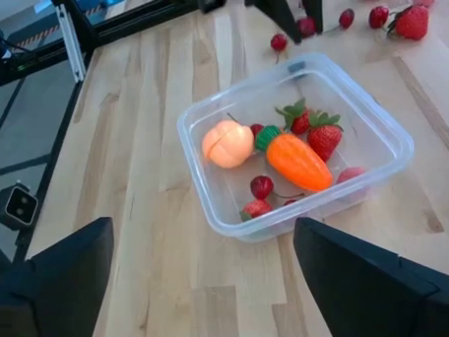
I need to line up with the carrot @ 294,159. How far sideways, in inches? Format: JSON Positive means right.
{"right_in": 3.7}
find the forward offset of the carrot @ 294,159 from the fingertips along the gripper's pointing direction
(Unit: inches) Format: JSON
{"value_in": 7.6}
